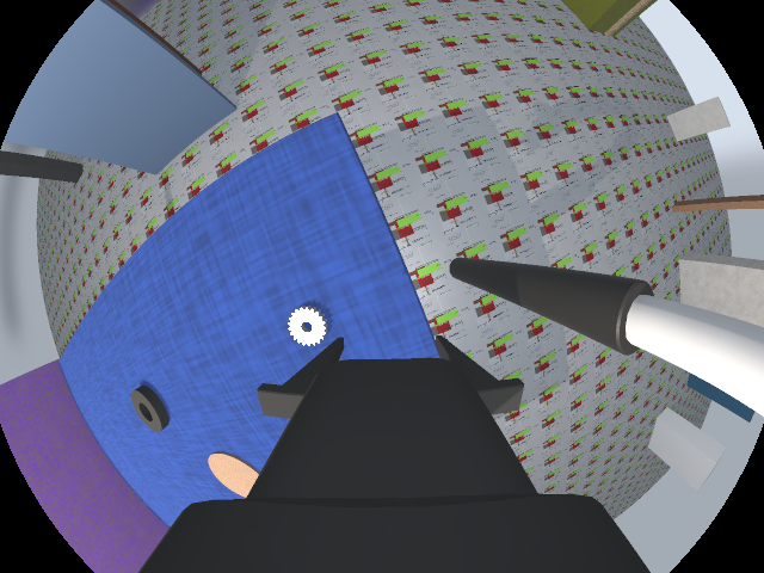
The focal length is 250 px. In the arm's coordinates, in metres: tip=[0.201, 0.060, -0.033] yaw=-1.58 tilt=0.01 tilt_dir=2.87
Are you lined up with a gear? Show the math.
Gear: at (315, 324)
Spot straight below the gripper: (389, 315)
Error right in the image: about -0.061 m
Error up in the image: about -0.005 m
Image right, in the arm's axes = (cos(yaw), sin(yaw)) = (cos(-1.58), sin(-1.58)) = (-0.009, -1.000)
Image up, in the arm's axes = (-sin(yaw), cos(yaw)) = (1.000, -0.009)
Move = error right * image right + error up * image up = -0.061 * (-0.009, -1.000) + (-0.005) * (1.000, -0.009) = (-0.004, 0.061) m
New position = tip + move = (0.201, 0.060) + (-0.004, 0.061) = (0.197, 0.121) m
Length of the move = sqrt((-0.004)^2 + 0.061^2) = 0.061 m
Lined up (within 0.02 m)? 0.061 >= 0.02, so no
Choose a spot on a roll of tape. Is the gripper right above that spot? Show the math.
Roll of tape: at (154, 406)
Spot straight below the gripper: (389, 315)
Error right in the image: about -0.321 m
Error up in the image: about -0.132 m
Image right, in the arm's axes = (cos(yaw), sin(yaw)) = (cos(-1.58), sin(-1.58)) = (-0.009, -1.000)
Image up, in the arm's axes = (-sin(yaw), cos(yaw)) = (1.000, -0.009)
Move = error right * image right + error up * image up = -0.321 * (-0.009, -1.000) + (-0.132) * (1.000, -0.009) = (-0.129, 0.322) m
New position = tip + move = (0.201, 0.060) + (-0.129, 0.322) = (0.072, 0.382) m
Length of the move = sqrt((-0.129)^2 + 0.322^2) = 0.347 m
Lined up (within 0.02 m)? 0.347 >= 0.02, so no
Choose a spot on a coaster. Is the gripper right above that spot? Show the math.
Coaster: at (233, 472)
Spot straight below the gripper: (389, 315)
Error right in the image: about -0.217 m
Error up in the image: about -0.229 m
Image right, in the arm's axes = (cos(yaw), sin(yaw)) = (cos(-1.58), sin(-1.58)) = (-0.009, -1.000)
Image up, in the arm's axes = (-sin(yaw), cos(yaw)) = (1.000, -0.009)
Move = error right * image right + error up * image up = -0.217 * (-0.009, -1.000) + (-0.229) * (1.000, -0.009) = (-0.227, 0.219) m
New position = tip + move = (0.201, 0.060) + (-0.227, 0.219) = (-0.026, 0.279) m
Length of the move = sqrt((-0.227)^2 + 0.219^2) = 0.315 m
Lined up (within 0.02 m)? 0.315 >= 0.02, so no
